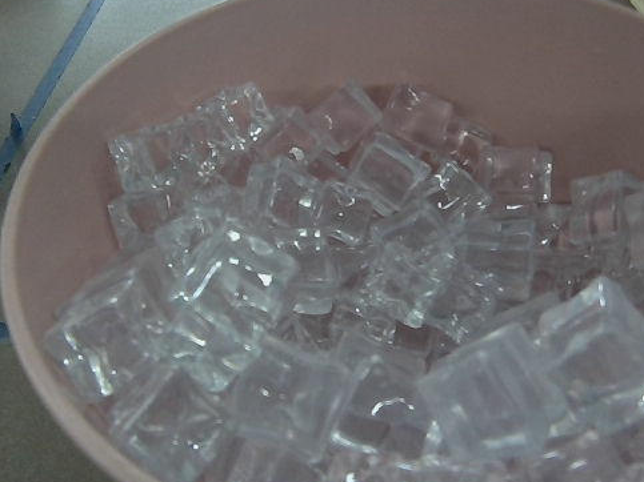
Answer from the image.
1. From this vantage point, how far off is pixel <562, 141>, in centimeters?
22.2 centimeters
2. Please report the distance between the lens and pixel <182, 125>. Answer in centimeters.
21.1 centimeters
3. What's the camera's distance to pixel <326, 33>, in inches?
9.0 inches
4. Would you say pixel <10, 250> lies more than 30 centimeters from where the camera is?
No
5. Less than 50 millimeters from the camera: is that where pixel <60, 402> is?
No
